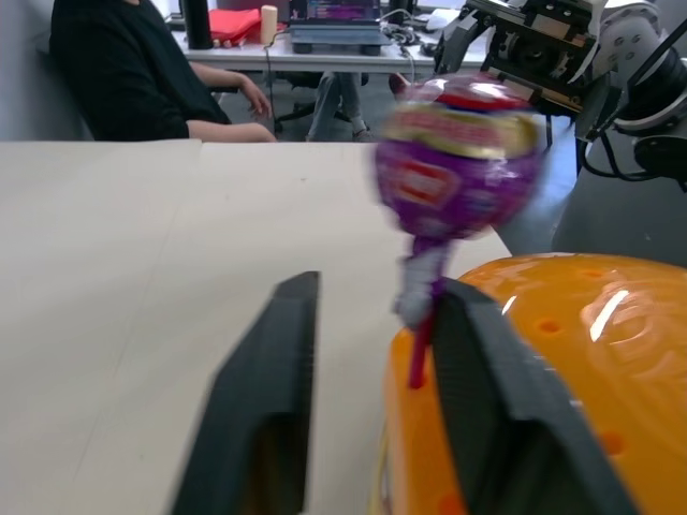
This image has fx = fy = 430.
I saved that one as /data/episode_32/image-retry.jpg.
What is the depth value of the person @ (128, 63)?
About 84.6cm
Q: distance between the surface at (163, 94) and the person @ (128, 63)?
About 9.4cm
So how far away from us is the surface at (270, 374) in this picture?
About 6.6cm
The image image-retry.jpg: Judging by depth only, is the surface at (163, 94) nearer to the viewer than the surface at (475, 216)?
No
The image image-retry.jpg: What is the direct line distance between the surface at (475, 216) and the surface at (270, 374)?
About 5.3cm
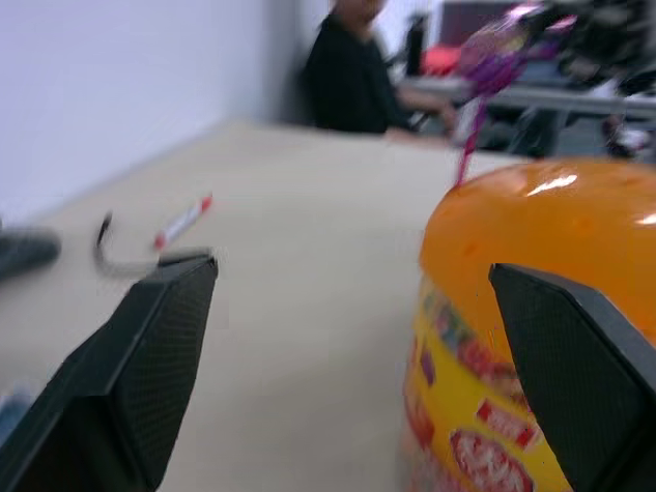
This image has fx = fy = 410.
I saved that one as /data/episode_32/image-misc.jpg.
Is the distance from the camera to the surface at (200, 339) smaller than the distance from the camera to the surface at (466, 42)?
Yes
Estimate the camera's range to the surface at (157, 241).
About 52.5cm
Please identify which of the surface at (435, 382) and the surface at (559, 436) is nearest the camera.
The surface at (559, 436)
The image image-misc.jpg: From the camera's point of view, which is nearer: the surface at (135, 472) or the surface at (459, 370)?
The surface at (135, 472)
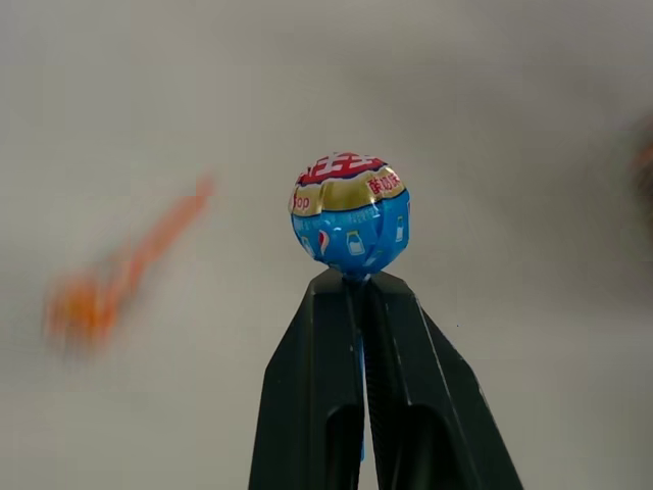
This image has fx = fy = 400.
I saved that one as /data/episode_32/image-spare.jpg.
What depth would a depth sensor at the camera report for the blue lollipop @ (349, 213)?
About 8.2cm
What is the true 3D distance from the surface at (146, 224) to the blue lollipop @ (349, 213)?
About 14.6cm
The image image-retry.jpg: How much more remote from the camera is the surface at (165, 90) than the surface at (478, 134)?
About 84.5cm
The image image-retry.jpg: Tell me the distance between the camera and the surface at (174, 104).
About 92.8cm
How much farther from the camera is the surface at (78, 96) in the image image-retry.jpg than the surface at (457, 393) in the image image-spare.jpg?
79.6cm
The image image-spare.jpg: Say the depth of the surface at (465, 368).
About 6.7cm
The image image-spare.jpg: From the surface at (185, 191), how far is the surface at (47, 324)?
About 8.7cm
